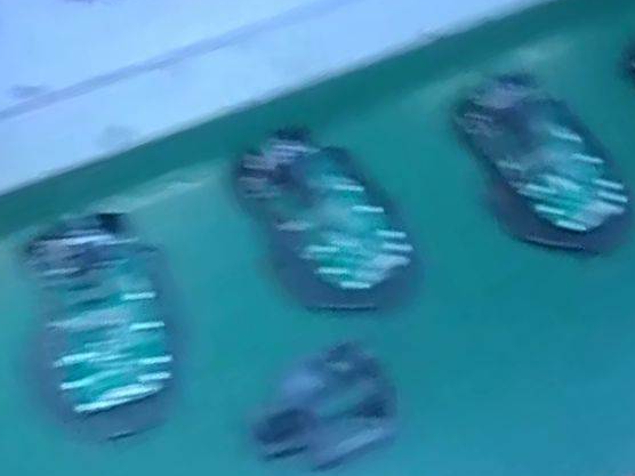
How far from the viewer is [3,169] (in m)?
0.481

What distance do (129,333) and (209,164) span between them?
4.17 inches

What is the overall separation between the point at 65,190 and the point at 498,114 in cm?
24.5

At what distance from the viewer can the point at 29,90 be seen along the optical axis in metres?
0.504

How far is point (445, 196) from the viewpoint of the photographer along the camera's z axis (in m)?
0.465

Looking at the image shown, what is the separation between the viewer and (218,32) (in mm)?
530

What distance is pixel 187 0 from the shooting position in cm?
54.0

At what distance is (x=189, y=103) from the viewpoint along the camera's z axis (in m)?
0.507

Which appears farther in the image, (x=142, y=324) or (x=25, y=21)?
(x=25, y=21)

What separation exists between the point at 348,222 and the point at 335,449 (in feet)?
0.395

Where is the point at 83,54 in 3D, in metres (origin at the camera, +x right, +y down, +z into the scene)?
(-0.142, -0.112, 0.517)

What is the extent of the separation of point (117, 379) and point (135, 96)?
0.587ft

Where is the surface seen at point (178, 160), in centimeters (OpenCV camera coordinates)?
(-7.8, -4.4, 47.7)

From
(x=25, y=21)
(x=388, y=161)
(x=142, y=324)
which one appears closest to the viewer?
(x=142, y=324)

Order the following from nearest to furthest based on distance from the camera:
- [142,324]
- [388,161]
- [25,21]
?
[142,324], [388,161], [25,21]

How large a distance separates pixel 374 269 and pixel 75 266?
152mm

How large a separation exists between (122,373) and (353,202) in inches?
5.88

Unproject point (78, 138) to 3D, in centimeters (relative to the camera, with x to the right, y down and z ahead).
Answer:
(-13.7, -5.8, 49.1)

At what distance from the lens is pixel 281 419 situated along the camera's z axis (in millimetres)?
408

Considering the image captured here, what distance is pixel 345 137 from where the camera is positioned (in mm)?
483

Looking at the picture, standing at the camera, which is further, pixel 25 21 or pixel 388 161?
pixel 25 21

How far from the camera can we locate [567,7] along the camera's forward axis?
0.543 meters
